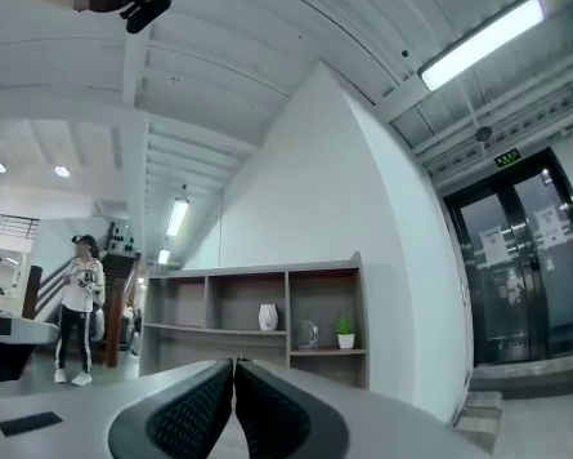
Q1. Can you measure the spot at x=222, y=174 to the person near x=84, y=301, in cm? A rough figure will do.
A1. Best guess: 219cm.

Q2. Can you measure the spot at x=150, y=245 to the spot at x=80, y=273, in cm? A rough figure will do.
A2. Best guess: 302cm.

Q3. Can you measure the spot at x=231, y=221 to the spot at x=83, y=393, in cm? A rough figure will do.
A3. Best guess: 221cm.

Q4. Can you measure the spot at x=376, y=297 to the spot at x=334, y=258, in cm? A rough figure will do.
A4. Best guess: 27cm.

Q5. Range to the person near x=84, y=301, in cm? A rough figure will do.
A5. The person near x=84, y=301 sits about 116cm away.

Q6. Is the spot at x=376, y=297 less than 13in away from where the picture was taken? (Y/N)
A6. N

